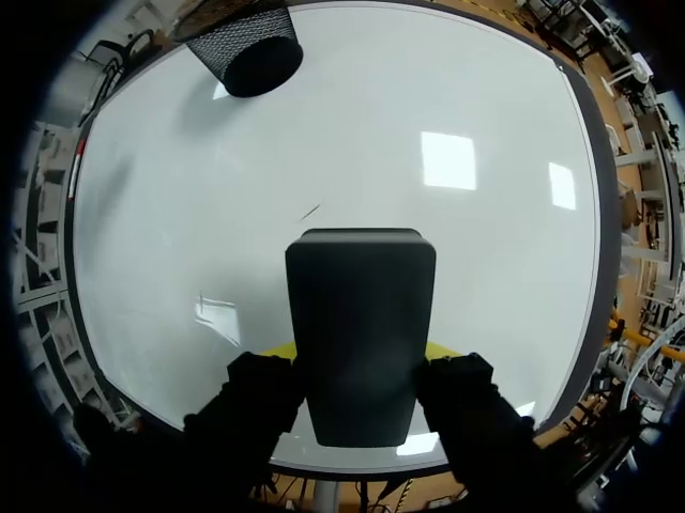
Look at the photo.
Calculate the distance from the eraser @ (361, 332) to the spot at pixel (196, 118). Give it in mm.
The distance is about 241 mm.
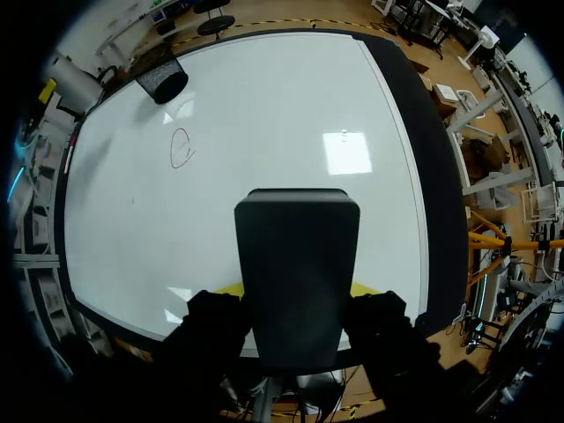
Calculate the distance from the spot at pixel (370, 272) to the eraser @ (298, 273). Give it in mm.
The distance is about 178 mm.
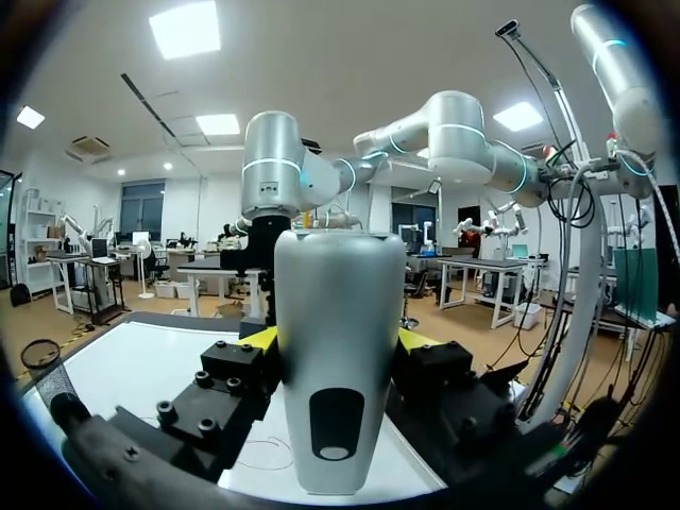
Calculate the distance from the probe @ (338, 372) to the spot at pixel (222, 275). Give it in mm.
The distance is about 1572 mm.
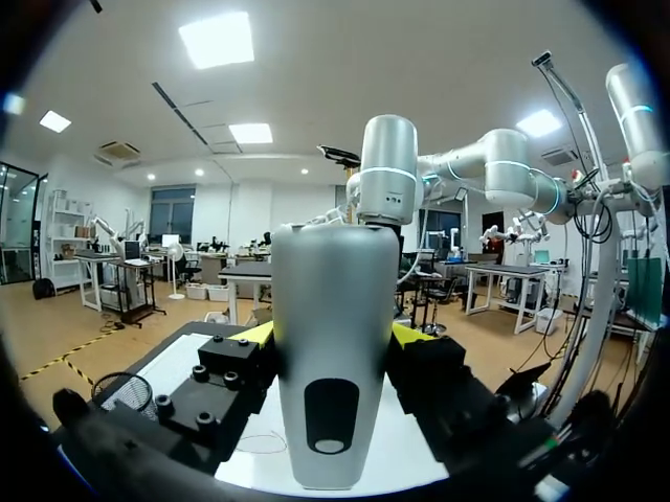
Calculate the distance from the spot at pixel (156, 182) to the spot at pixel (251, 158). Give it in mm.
The distance is about 3191 mm.
